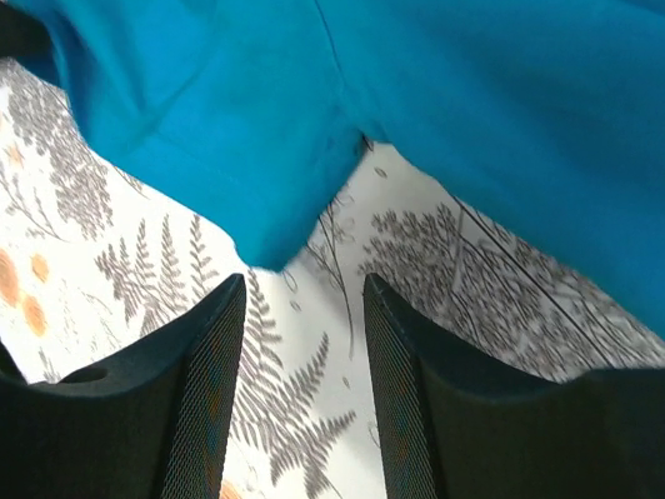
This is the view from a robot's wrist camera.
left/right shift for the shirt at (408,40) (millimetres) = right: 25
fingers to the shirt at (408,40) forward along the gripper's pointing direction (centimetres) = 3
